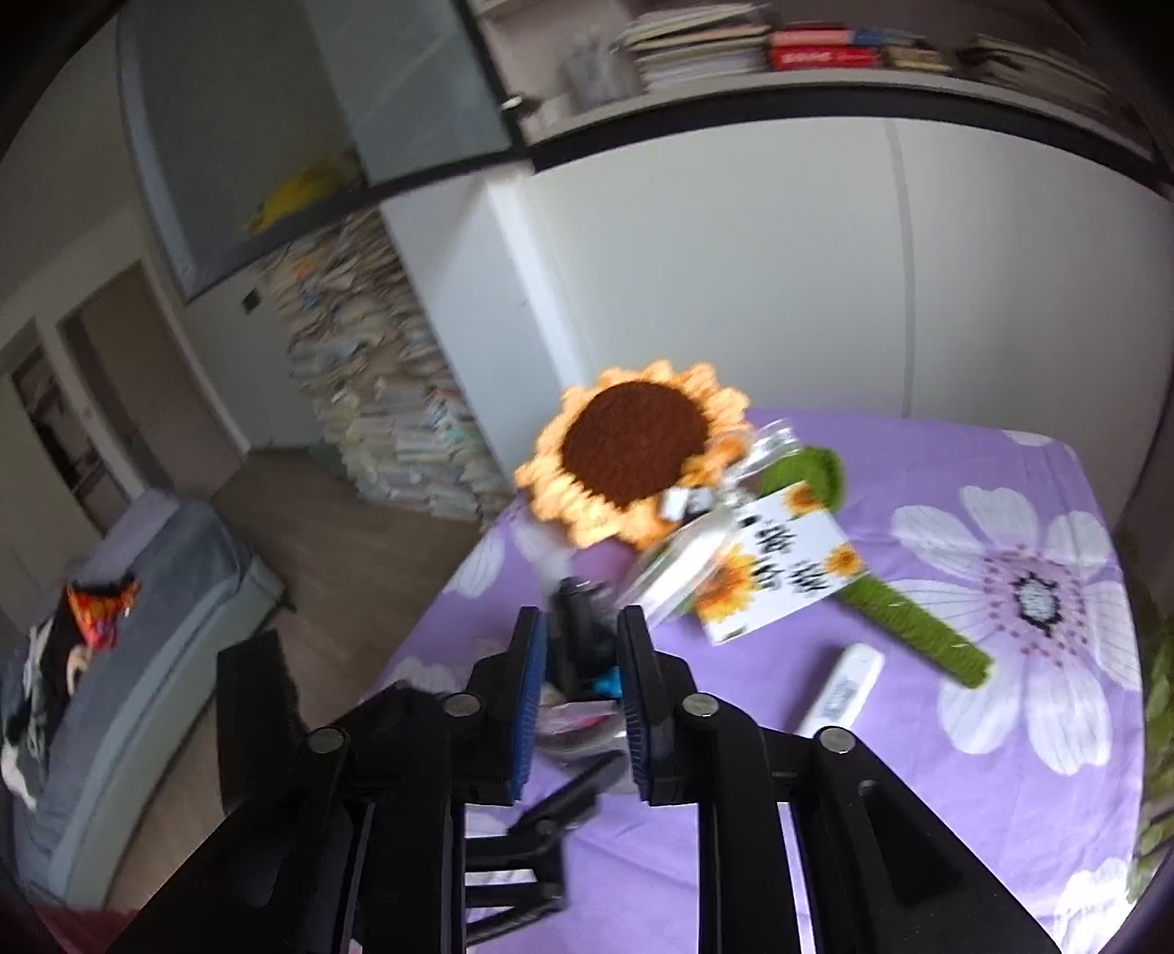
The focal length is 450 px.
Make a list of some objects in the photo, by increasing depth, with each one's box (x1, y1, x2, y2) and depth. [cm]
white plastic device: [795, 643, 884, 738]; 20.2 cm
white sunflower card: [693, 482, 865, 644]; 27.1 cm
crochet sunflower: [514, 360, 748, 550]; 35.5 cm
book stack: [262, 211, 512, 521]; 109.1 cm

